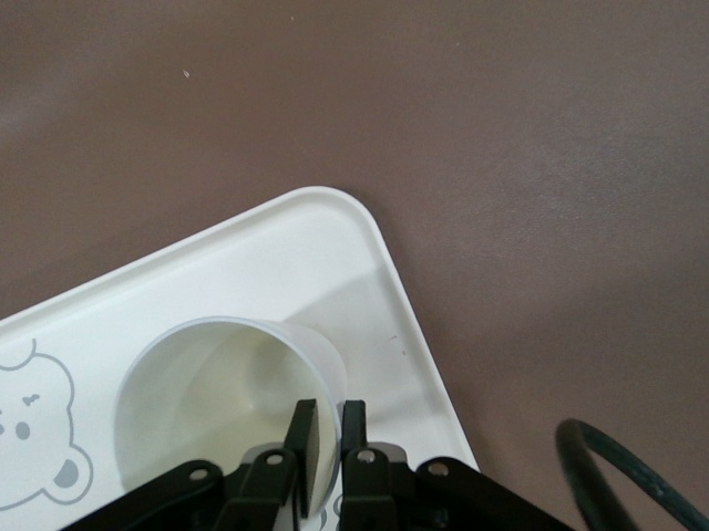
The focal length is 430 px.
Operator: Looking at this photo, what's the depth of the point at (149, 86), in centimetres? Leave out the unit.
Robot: 23.6
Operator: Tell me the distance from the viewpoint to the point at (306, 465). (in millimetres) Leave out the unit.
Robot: 130
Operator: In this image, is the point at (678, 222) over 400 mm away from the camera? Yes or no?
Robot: No
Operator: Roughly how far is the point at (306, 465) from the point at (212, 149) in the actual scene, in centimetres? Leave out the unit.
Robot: 17.1
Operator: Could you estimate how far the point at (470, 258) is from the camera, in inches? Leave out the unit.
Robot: 8.4
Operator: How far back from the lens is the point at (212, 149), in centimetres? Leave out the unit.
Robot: 23.1
